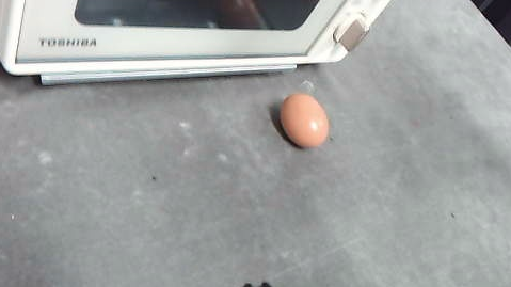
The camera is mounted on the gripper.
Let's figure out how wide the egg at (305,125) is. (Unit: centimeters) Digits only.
5.7
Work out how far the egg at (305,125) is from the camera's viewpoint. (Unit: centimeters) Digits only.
47.7
